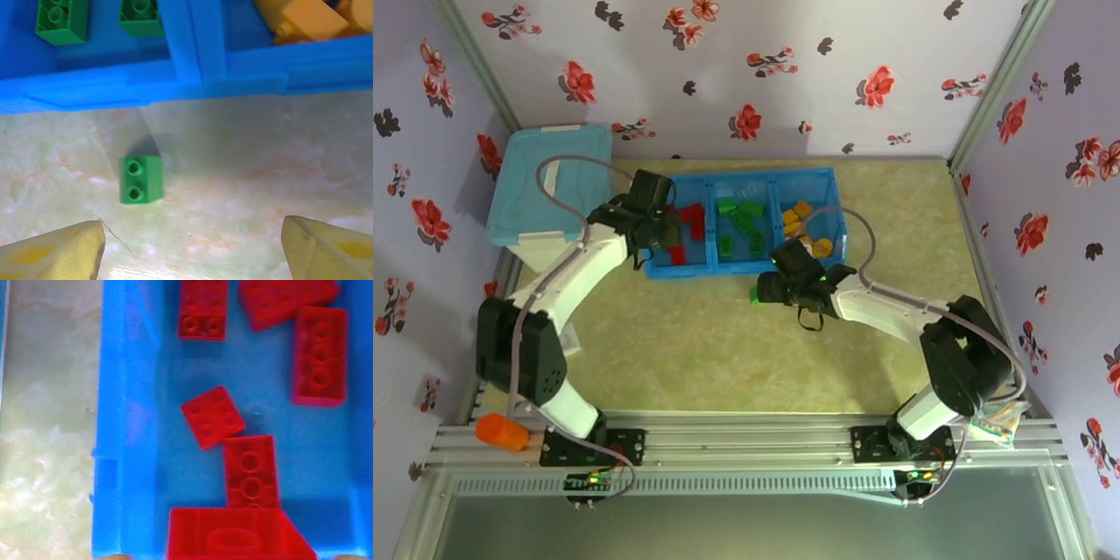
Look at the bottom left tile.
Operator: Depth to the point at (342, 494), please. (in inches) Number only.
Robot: 9.4
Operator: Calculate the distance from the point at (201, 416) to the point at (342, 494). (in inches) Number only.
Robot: 4.3
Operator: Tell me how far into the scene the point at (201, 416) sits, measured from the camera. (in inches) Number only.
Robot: 9.4
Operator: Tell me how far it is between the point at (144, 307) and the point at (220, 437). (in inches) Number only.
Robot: 3.5
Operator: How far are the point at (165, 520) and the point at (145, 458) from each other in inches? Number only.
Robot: 2.3
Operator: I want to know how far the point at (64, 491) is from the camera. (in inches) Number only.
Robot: 10.2
